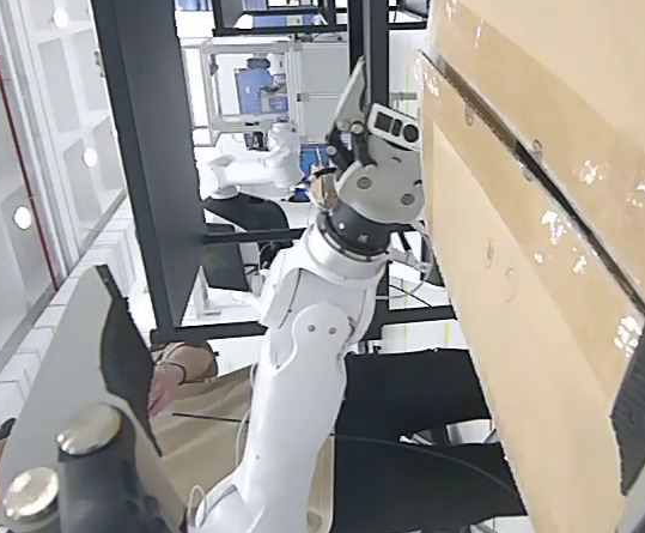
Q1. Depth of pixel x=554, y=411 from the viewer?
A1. 17.4 cm.

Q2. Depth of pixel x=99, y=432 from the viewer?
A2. 8.5 cm.

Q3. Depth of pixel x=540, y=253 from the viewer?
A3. 17.4 cm.

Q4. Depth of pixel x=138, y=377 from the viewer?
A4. 10.5 cm.

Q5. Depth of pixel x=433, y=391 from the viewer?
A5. 95.8 cm.

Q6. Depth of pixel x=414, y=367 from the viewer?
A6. 97.8 cm.

